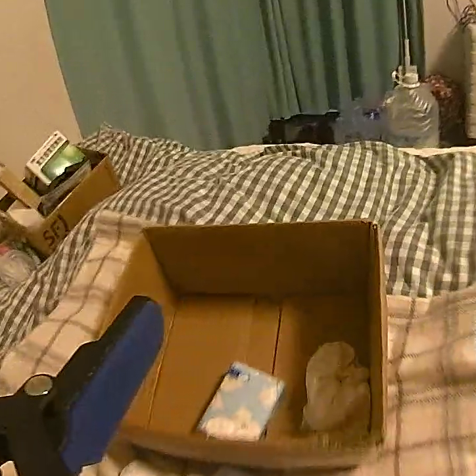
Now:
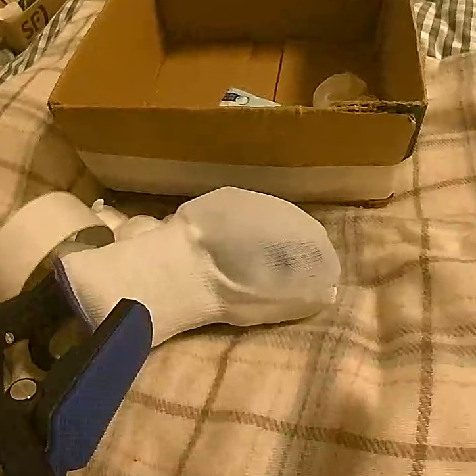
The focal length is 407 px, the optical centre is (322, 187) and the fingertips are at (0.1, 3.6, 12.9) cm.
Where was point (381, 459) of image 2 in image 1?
out of view
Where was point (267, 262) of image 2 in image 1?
out of view
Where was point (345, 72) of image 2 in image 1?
[335, 340]
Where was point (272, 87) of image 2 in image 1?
[272, 352]
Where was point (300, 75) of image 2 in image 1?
[298, 334]
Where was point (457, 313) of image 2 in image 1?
out of view
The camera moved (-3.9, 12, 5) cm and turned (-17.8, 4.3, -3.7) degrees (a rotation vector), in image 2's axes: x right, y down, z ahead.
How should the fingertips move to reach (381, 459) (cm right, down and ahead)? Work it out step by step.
Match in image 1: out of view, so can't triangulate
Depth: about 12.2 cm
Right of the camera: about 2.1 cm
Down from the camera: about 9.8 cm
Offset = (right, down, depth) - fingertips = (2.1, 9.8, 12.2) - (0.1, 3.6, 12.9) = (2.0, 6.2, -0.7) cm
Would closing now pinch that exact spot? no
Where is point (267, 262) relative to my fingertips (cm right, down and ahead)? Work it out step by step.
Match in image 1: out of view, so can't triangulate
Depth: about 16.7 cm
Right of the camera = (x - centre x) * depth / focal length = (267 - 322) * 16.7 / 407 = -2.3 cm
Down from the camera = (y - centre y) * depth / focal length = (262 - 187) * 16.7 / 407 = 3.1 cm
Offset = (right, down, depth) - fingertips = (-2.3, 3.1, 16.7) - (0.1, 3.6, 12.9) = (-2.4, -0.5, 3.8) cm
Would closing now pinch that exact spot? no
